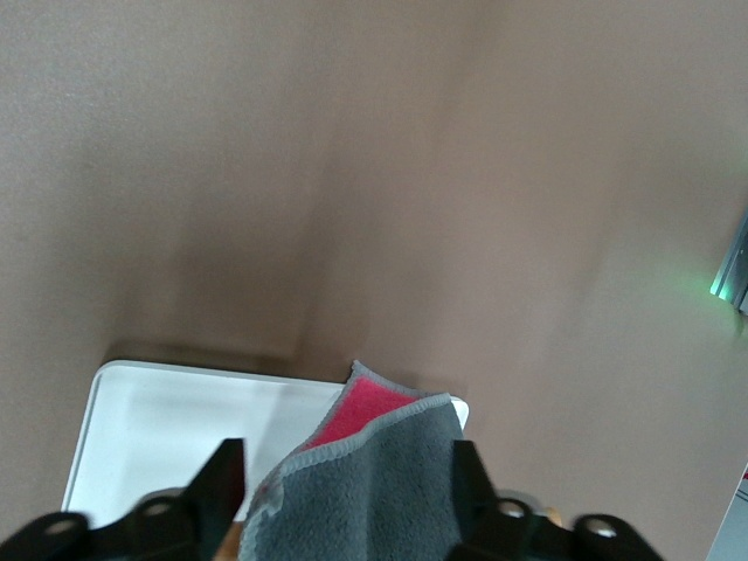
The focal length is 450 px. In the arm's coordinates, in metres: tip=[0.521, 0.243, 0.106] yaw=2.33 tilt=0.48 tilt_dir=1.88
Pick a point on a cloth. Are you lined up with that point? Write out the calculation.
Cloth: at (362, 493)
Spot straight below the gripper: (342, 446)
Offset right in the picture ≈ 0.005 m
Offset up in the picture ≈ -0.018 m
Picture right, in the arm's axes = (cos(yaw), sin(yaw)) = (cos(2.33), sin(2.33)) = (-0.688, 0.725)
Picture up, in the arm's axes = (-sin(yaw), cos(yaw)) = (-0.725, -0.688)
Move = offset right × picture right + offset up × picture up = 0.005 × (-0.688, 0.725) + (-0.018) × (-0.725, -0.688) = (0.010, 0.016) m
New position = tip + move = (0.521, 0.243) + (0.010, 0.016) = (0.531, 0.259) m
Distance to move = √(0.010² + 0.016²) = 0.019 m
Lined up (within 0.02 m)? 0.019 < 0.02, so yes
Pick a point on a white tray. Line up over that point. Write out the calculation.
White tray: at (157, 420)
Spot straight below the gripper: (342, 446)
Offset right in the picture ≈ -0.068 m
Offset up in the picture ≈ -0.031 m (measured parallel to the ground, though from here the point appears above the landing spot)
Picture right, in the arm's axes = (cos(yaw), sin(yaw)) = (cos(2.33), sin(2.33)) = (-0.688, 0.725)
Picture up, in the arm's axes = (-sin(yaw), cos(yaw)) = (-0.725, -0.688)
Move = offset right × picture right + offset up × picture up = -0.068 × (-0.688, 0.725) + (-0.031) × (-0.725, -0.688) = (0.069, -0.028) m
New position = tip + move = (0.521, 0.243) + (0.069, -0.028) = (0.590, 0.215) m
Distance to move = √(0.069² + (-0.028)²) = 0.074 m
Lined up already (within 0.02 m)? 0.074 ≥ 0.02, so no
